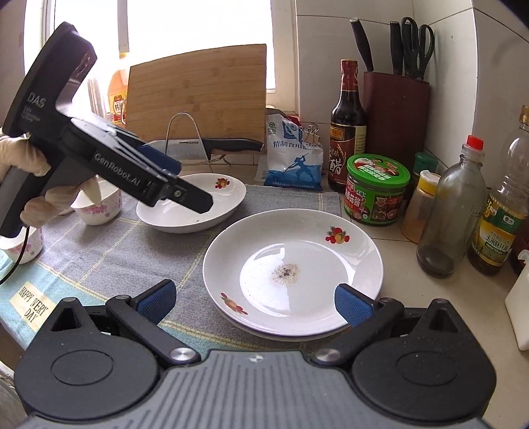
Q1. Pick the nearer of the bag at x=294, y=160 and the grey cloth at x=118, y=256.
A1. Out of the bag at x=294, y=160 and the grey cloth at x=118, y=256, closest to the camera is the grey cloth.

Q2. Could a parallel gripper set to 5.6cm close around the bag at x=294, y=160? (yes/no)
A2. No.

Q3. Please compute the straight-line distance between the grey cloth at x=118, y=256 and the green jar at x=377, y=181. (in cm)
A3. The 3D distance between the grey cloth at x=118, y=256 and the green jar at x=377, y=181 comes to 38cm.

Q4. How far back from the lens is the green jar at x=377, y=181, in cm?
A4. Relative to the camera, the green jar at x=377, y=181 sits at a depth of 31cm.

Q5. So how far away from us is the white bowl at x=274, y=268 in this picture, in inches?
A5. The white bowl at x=274, y=268 appears at a camera distance of 11in.

